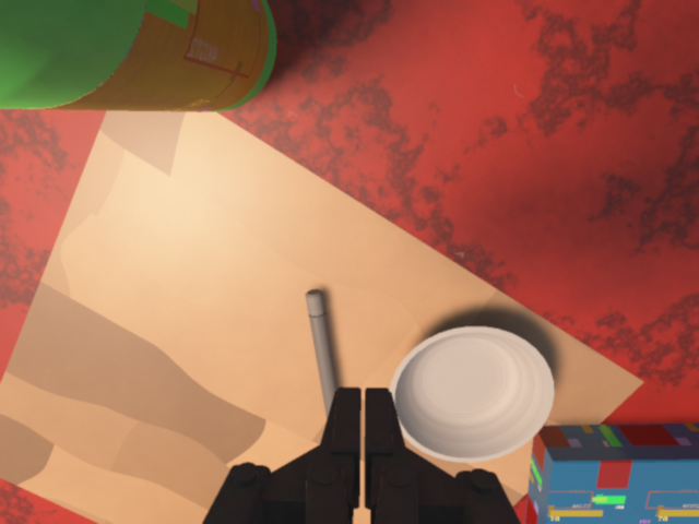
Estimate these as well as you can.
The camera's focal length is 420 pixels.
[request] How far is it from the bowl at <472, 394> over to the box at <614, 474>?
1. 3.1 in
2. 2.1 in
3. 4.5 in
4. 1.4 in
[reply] 1. 3.1 in
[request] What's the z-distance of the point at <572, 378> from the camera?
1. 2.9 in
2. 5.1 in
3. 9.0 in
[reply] 3. 9.0 in
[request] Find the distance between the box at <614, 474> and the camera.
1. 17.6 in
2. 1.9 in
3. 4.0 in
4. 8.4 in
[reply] 4. 8.4 in
